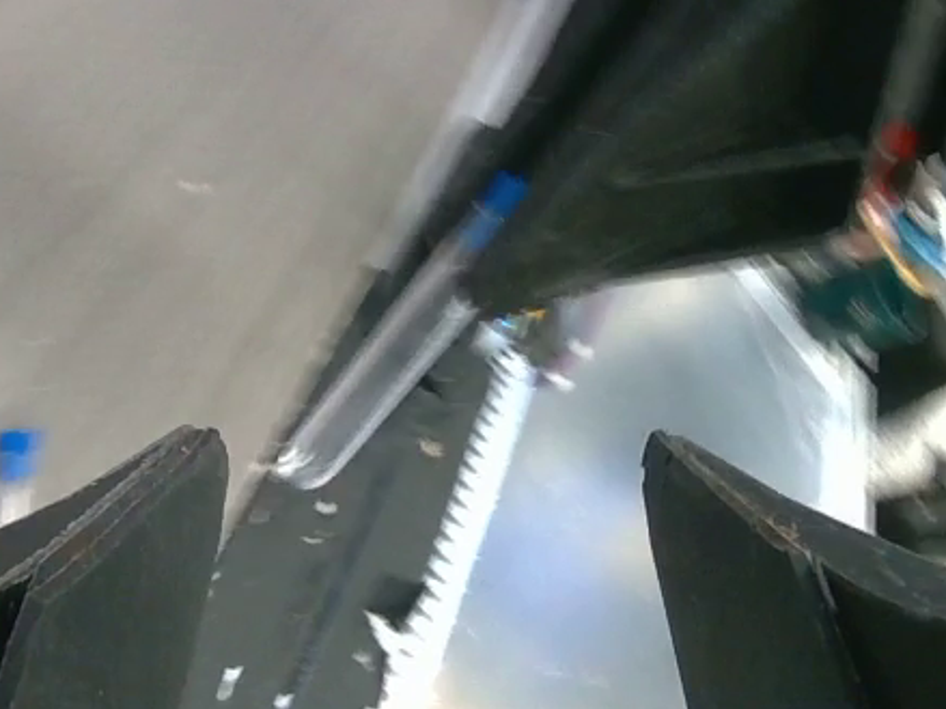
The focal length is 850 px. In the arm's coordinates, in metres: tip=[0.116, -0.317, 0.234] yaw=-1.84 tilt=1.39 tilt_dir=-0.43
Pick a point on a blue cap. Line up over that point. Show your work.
Blue cap: at (16, 447)
Going straight down, the gripper lands at: (22, 593)
Offset right in the image ≈ -0.015 m
Offset up in the image ≈ 0.048 m
Image right, in the arm's axes = (cos(yaw), sin(yaw)) = (cos(-1.84), sin(-1.84)) = (-0.266, -0.964)
Image up, in the arm's axes = (-sin(yaw), cos(yaw)) = (0.964, -0.266)
Move = offset right * image right + offset up * image up = -0.015 * (-0.266, -0.964) + 0.048 * (0.964, -0.266) = (0.050, 0.002) m
Goal = tip + move = (0.116, -0.317) + (0.050, 0.002) = (0.166, -0.315) m
Length of the move = sqrt(0.050^2 + 0.002^2) = 0.050 m
Lined up already (within 0.02 m)? 0.050 >= 0.02, so no
